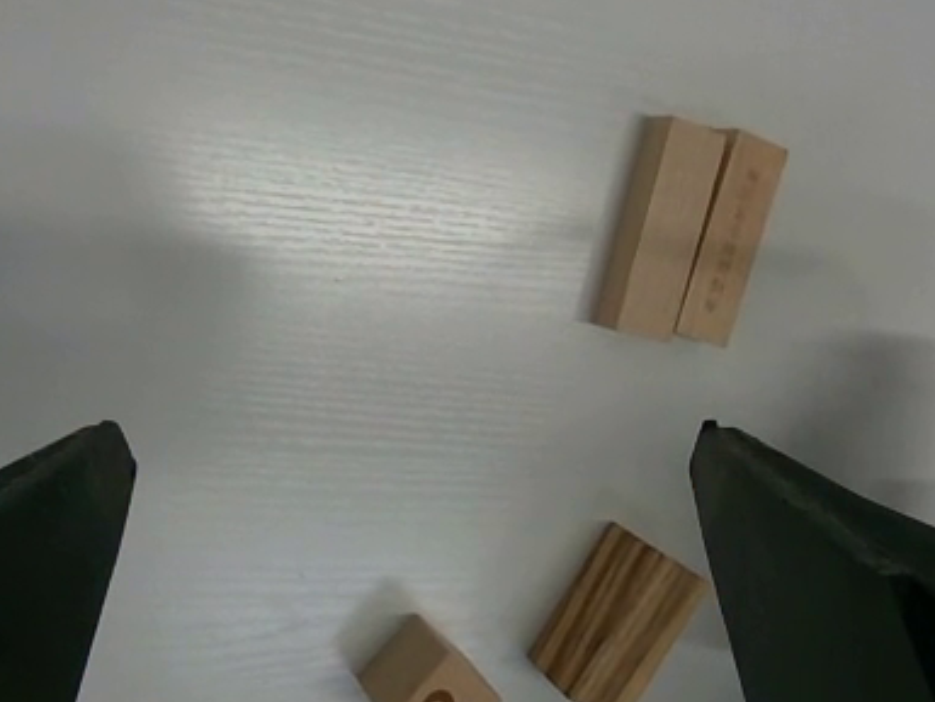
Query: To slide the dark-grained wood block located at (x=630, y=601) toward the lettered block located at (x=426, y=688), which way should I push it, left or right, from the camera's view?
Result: Left
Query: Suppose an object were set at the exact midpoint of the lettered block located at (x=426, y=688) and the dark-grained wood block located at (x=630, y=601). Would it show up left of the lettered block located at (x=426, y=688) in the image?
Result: No
